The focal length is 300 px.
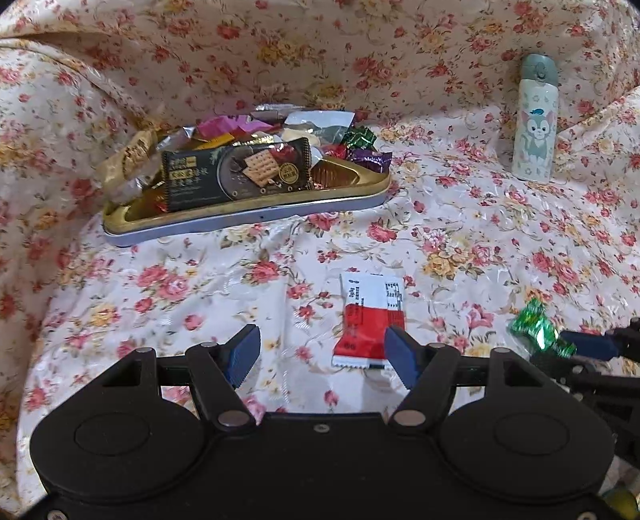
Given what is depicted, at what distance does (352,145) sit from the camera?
11.75 inches

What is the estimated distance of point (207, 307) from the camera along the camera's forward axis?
0.682ft

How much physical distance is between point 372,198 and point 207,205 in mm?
146

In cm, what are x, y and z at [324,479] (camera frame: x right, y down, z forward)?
(0.0, 4.0, 4.3)

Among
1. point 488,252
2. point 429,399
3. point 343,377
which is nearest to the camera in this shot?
point 429,399

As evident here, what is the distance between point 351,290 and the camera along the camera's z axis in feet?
0.683

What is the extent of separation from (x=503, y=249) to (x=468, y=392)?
0.151m

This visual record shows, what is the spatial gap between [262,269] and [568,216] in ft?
1.220

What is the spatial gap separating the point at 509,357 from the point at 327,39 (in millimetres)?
358

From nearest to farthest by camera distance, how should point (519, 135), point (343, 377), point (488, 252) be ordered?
1. point (343, 377)
2. point (488, 252)
3. point (519, 135)

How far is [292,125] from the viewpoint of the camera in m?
0.317

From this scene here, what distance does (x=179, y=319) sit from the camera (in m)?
0.200

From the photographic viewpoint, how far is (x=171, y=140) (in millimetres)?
299

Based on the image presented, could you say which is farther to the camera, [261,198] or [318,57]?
[318,57]

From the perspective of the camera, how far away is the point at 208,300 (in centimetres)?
21.3

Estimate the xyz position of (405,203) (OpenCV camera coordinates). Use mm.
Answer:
(80, -56, 279)

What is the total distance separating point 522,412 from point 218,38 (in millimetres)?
398

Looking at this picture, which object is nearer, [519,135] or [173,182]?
[173,182]

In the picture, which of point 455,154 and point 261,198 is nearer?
point 261,198

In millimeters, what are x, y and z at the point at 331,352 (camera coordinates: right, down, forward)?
(6, 59, 186)

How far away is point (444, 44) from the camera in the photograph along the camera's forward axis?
28.3cm

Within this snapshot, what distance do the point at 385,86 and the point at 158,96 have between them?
0.310 meters

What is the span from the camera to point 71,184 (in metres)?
0.234
